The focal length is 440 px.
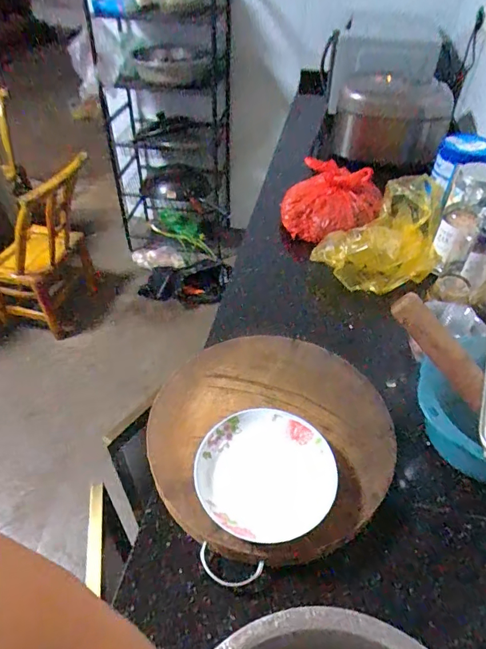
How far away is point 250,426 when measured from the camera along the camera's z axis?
61.6 centimetres

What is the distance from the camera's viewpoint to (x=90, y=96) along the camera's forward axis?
2.00m

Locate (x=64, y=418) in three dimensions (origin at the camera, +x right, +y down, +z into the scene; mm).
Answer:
(-707, 370, 1742)

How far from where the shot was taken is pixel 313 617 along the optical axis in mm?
435

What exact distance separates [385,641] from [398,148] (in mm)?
1239

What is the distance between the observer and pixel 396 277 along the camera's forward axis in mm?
890

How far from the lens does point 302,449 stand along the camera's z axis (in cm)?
58.4

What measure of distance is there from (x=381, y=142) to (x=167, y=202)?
112.4cm

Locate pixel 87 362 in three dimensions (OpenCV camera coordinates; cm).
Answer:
(-64.7, 15.8, 182.9)

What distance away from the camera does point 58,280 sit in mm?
1926

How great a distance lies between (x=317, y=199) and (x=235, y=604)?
820mm

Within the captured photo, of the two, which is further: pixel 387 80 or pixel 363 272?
pixel 387 80

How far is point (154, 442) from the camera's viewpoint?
2.195 feet

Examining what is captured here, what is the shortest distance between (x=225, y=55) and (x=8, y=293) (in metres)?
1.25

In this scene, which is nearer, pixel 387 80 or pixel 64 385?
pixel 387 80

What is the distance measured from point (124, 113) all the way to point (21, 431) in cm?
133.9

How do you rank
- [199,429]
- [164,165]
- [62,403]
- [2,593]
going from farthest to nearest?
[164,165]
[62,403]
[199,429]
[2,593]

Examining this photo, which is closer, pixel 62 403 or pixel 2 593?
pixel 2 593

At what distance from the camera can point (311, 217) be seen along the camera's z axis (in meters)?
1.01

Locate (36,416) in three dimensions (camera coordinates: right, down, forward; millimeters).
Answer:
(-805, 357, 1714)

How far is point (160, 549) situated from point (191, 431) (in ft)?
0.54

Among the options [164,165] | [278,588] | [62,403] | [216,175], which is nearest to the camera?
[278,588]

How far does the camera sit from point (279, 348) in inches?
29.09
